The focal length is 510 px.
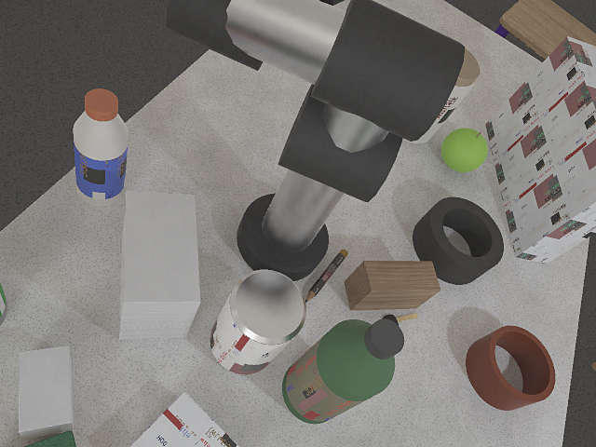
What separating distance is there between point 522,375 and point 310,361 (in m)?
0.337

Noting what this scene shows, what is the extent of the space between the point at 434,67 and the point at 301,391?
1.050ft

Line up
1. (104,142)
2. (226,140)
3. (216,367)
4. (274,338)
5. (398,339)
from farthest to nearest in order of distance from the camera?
1. (226,140)
2. (216,367)
3. (104,142)
4. (274,338)
5. (398,339)

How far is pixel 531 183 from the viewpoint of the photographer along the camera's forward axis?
2.489 ft

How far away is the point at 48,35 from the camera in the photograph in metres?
1.829

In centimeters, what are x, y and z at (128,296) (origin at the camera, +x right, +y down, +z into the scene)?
(-14.7, 6.4, 44.2)

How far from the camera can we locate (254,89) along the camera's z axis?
76.5cm

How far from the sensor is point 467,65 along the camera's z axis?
2.379 ft

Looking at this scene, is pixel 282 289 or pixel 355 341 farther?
pixel 282 289

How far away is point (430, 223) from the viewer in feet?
2.208

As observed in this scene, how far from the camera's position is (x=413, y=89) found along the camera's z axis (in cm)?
36.8

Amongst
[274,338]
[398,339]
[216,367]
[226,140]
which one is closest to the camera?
[398,339]

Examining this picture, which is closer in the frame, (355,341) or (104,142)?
(355,341)

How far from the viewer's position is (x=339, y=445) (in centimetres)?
53.4

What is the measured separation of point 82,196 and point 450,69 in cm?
42.2

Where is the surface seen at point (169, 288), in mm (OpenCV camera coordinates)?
(-116, 58, 458)

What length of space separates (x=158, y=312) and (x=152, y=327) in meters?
0.040

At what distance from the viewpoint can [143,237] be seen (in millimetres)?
476

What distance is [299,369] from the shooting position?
50.1 centimetres

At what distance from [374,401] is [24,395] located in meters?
0.352

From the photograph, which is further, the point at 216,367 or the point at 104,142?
the point at 216,367

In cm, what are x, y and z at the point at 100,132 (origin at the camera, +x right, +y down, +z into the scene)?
(-19.2, -8.8, 49.3)

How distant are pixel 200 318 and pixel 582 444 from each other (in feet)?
5.398
